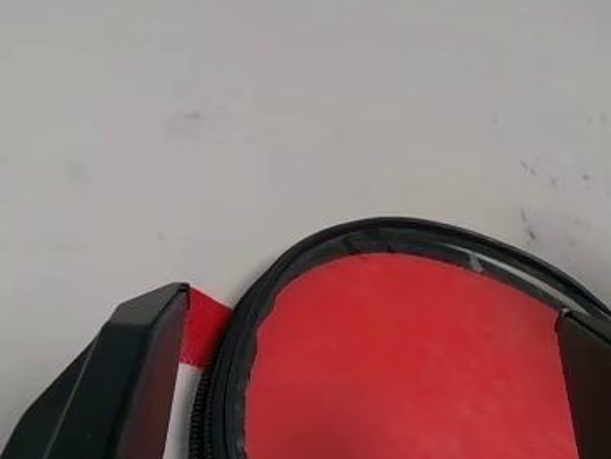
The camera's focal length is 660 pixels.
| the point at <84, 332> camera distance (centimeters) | 22.1 |
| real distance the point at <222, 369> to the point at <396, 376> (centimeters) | 6.2 |
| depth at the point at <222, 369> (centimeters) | 20.7 |
